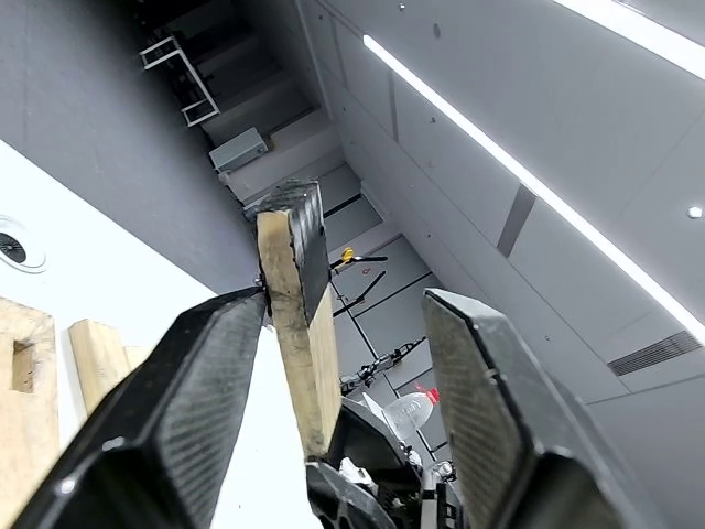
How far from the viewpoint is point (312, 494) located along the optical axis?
0.484 feet

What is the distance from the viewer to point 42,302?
0.283 m

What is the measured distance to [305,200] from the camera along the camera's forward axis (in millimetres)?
104

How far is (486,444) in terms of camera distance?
0.187ft

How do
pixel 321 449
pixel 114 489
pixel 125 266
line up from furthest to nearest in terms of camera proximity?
pixel 125 266
pixel 321 449
pixel 114 489

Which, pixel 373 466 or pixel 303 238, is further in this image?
pixel 373 466

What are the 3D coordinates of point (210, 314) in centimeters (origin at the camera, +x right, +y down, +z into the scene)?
(-3.0, 0.7, 7.0)

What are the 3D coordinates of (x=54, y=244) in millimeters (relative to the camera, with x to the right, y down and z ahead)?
(-298, -37, 333)

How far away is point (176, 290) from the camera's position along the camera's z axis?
53.7 centimetres

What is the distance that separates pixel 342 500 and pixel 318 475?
0.014 metres

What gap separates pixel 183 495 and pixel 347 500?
0.361ft

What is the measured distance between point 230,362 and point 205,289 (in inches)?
24.92

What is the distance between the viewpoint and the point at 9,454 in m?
0.175

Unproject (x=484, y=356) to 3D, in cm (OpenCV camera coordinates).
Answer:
(2.4, 1.4, 6.0)

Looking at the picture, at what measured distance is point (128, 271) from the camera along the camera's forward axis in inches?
17.13

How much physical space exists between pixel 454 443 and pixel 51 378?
27.3 cm

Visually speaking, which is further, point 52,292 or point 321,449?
point 52,292

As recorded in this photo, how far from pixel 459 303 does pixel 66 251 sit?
41.9cm

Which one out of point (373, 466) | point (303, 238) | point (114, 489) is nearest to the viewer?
point (114, 489)

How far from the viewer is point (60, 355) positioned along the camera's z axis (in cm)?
27.3

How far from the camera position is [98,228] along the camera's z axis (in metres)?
0.421

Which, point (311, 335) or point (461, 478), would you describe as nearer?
point (461, 478)

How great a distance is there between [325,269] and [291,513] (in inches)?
20.58
